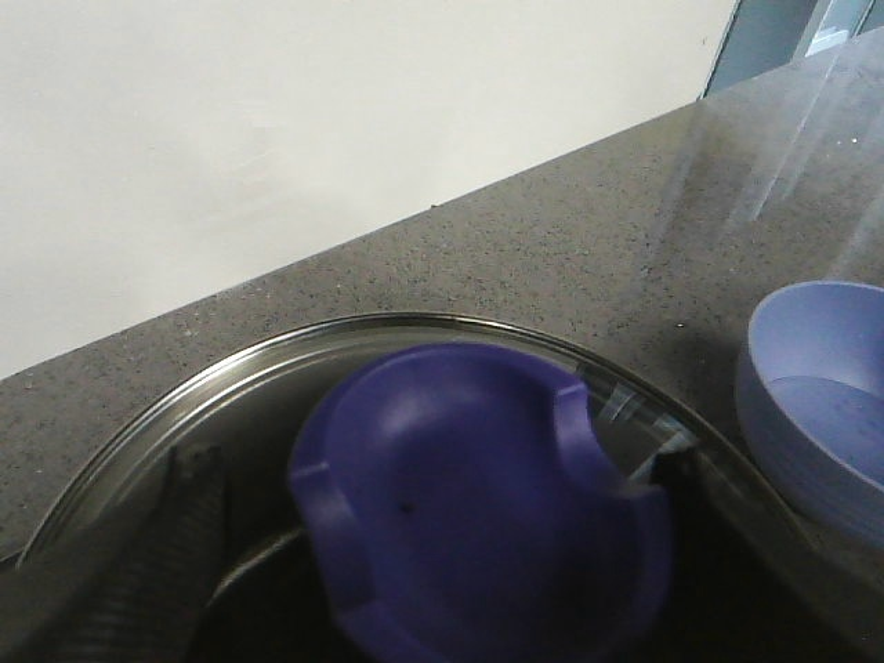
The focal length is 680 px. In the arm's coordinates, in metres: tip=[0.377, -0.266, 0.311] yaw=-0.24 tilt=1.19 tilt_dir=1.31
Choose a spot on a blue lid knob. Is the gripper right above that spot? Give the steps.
Blue lid knob: pixel (477, 513)
Spot straight below the gripper: (440, 497)
Gap right in the image ≈ 0.007 m
Gap up in the image ≈ -0.002 m
Image right, in the arm's axes = (cos(yaw), sin(yaw)) = (cos(-0.24), sin(-0.24)) = (0.971, -0.238)
Image up, in the arm's axes = (-sin(yaw), cos(yaw)) = (0.238, 0.971)
Move = gap right × image right + gap up × image up = 0.007 × (0.971, -0.238) + (-0.002) × (0.238, 0.971) = (0.006, -0.004) m
New position = tip + move = (0.377, -0.266) + (0.006, -0.004) = (0.383, -0.270) m
Length of the move = √(0.006² + (-0.004)²) = 0.007 m
Lined up (within 0.02 m)? 0.007 < 0.02, so yes
